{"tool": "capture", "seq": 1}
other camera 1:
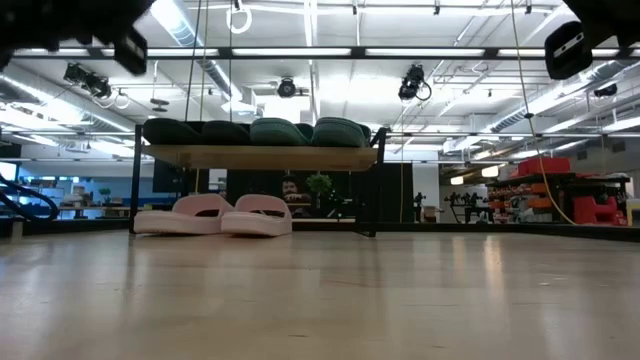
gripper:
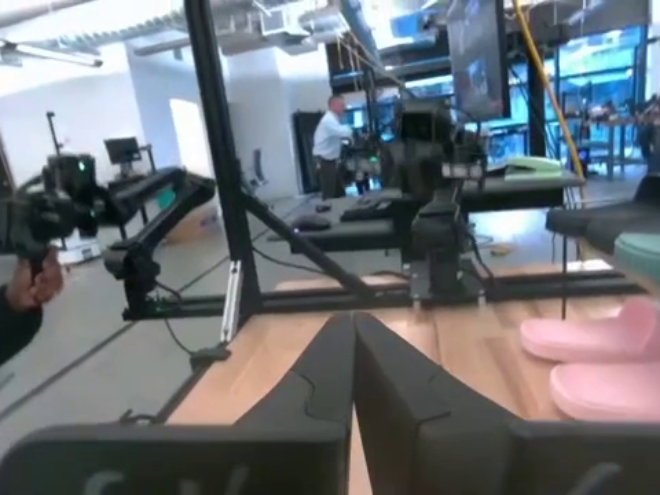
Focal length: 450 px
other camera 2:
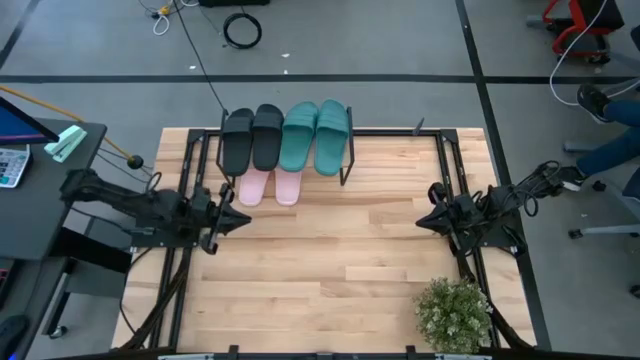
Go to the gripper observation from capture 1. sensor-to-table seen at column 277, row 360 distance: 65 centimetres
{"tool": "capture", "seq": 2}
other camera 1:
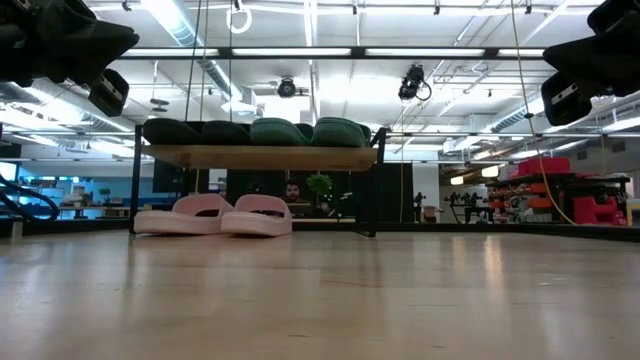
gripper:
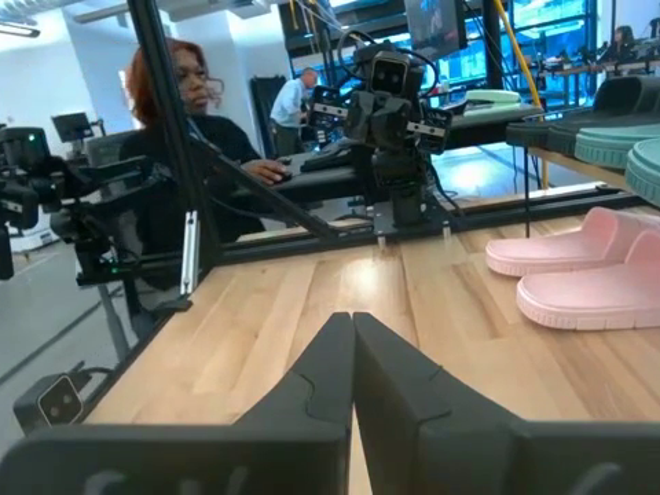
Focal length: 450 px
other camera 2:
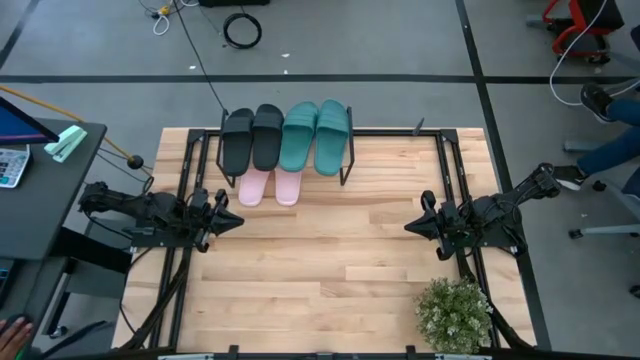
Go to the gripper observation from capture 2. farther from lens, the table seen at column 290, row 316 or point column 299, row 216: point column 299, row 216
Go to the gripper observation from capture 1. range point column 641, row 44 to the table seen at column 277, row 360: 532 centimetres
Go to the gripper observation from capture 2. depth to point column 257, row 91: 492 centimetres
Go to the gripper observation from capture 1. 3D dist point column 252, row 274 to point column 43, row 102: 512 centimetres
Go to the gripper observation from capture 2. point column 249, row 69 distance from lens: 486 centimetres
